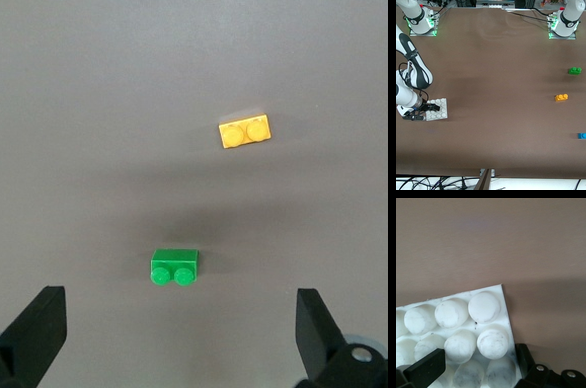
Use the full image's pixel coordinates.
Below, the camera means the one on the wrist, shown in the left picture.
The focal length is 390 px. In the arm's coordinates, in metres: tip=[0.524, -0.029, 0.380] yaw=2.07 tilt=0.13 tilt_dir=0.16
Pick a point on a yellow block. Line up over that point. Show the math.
Yellow block: pixel (244, 132)
Spot straight below the gripper: (212, 134)
Offset right in the picture ≈ 0.041 m
Offset up in the picture ≈ 0.011 m
Picture right, in the arm's axes = (cos(yaw), sin(yaw)) = (cos(2.07), sin(2.07)) = (-0.479, 0.878)
Picture up, in the arm's axes = (-sin(yaw), cos(yaw)) = (-0.878, -0.479)
Move = offset right × picture right + offset up × picture up = 0.041 × (-0.479, 0.878) + 0.011 × (-0.878, -0.479) = (-0.029, 0.031) m
Goal = tip + move = (0.524, -0.029) + (-0.029, 0.031) = (0.495, 0.002) m
Length of the move = √((-0.029)² + 0.031²) = 0.042 m
Already lined up (within 0.02 m)? 0.042 ≥ 0.02, so no
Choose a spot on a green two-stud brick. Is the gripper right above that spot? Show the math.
Green two-stud brick: pixel (175, 267)
Spot straight below the gripper: (212, 134)
Offset right in the picture ≈ -0.052 m
Offset up in the picture ≈ -0.175 m
Picture right, in the arm's axes = (cos(yaw), sin(yaw)) = (cos(2.07), sin(2.07)) = (-0.479, 0.878)
Picture up, in the arm's axes = (-sin(yaw), cos(yaw)) = (-0.878, -0.479)
Move = offset right × picture right + offset up × picture up = -0.052 × (-0.479, 0.878) + (-0.175) × (-0.878, -0.479) = (0.179, 0.038) m
Goal = tip + move = (0.524, -0.029) + (0.179, 0.038) = (0.703, 0.009) m
Length of the move = √(0.179² + 0.038²) = 0.183 m
Lined up (within 0.02 m)? 0.183 ≥ 0.02, so no
